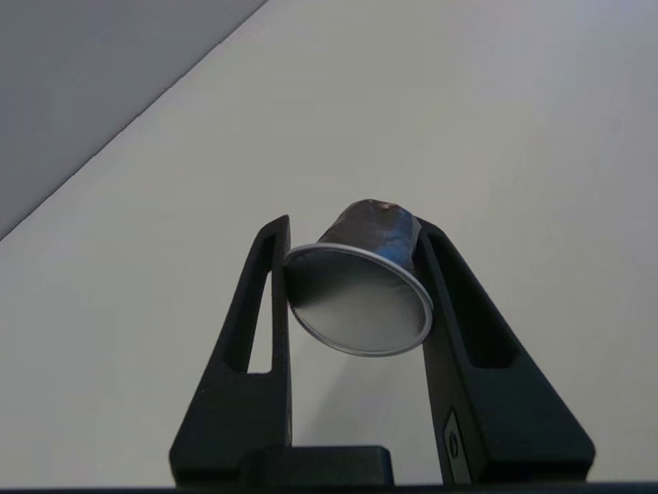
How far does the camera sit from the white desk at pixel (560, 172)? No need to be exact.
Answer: The white desk at pixel (560, 172) sits about 249 mm away.
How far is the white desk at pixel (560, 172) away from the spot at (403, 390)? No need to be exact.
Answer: Close to 153 mm.
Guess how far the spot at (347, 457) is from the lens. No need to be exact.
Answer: The camera is 58 mm from the spot at (347, 457).
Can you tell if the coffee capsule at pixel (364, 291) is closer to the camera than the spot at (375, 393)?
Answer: Yep
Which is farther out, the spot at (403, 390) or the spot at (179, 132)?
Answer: My answer is the spot at (179, 132).
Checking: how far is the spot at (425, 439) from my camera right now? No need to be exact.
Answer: Somewhere near 181 mm.
